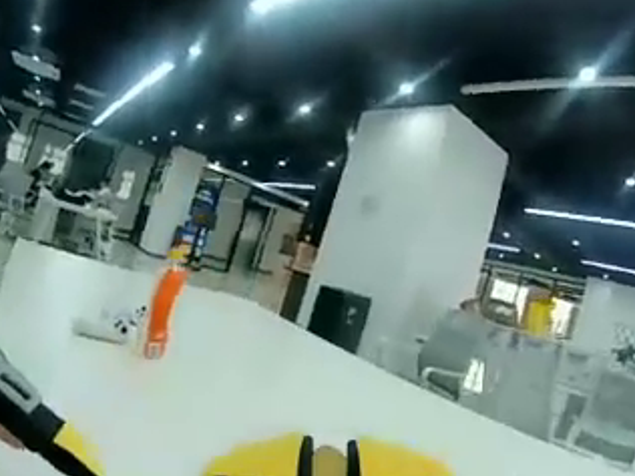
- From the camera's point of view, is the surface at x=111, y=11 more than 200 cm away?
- Yes
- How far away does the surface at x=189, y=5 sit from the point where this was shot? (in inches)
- 125.3 in
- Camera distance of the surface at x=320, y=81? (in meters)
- 3.893 m
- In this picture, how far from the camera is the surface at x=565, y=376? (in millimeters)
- 1971 mm
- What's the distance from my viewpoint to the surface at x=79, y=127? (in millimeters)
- 6305 mm
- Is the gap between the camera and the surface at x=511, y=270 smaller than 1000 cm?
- Yes
